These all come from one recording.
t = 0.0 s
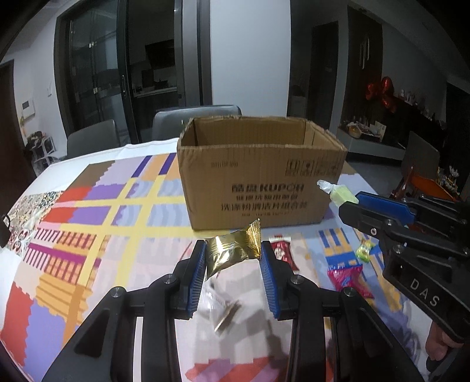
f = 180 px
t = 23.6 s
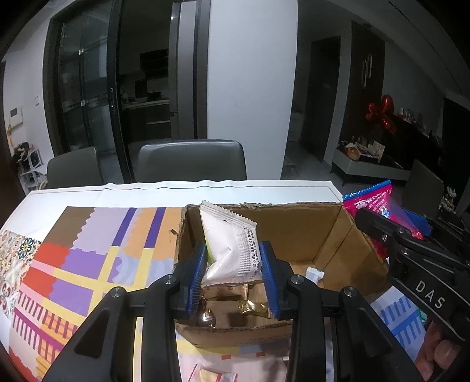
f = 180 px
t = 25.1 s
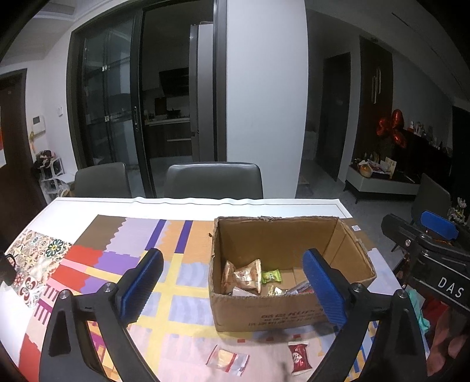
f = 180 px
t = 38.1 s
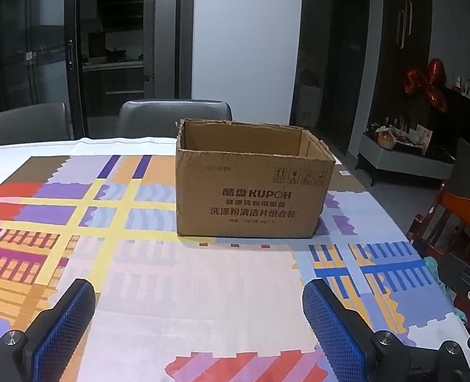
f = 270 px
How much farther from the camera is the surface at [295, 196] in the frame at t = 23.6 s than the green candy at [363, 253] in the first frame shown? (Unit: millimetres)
275 millimeters
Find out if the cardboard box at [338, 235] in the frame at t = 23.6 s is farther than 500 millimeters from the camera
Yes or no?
No
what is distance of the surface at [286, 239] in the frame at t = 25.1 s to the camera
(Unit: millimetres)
317 millimeters
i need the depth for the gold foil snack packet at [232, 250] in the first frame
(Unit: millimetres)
116 millimeters
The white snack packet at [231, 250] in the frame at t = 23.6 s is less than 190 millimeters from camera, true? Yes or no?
Yes
